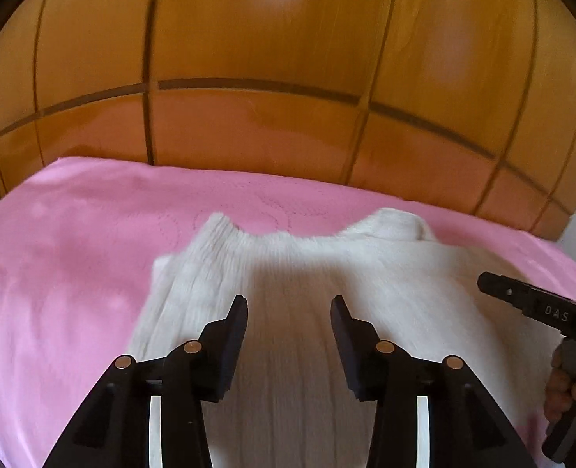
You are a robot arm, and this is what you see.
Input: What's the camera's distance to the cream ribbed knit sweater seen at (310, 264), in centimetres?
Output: around 23.8 cm
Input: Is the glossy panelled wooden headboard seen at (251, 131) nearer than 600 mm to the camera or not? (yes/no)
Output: yes
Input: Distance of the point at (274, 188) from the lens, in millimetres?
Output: around 376 mm
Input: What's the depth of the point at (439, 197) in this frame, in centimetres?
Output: around 48.8 cm
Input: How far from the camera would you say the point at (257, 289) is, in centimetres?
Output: around 20.2 cm
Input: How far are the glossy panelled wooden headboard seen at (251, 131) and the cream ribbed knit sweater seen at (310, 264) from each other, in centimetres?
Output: around 29.4 cm
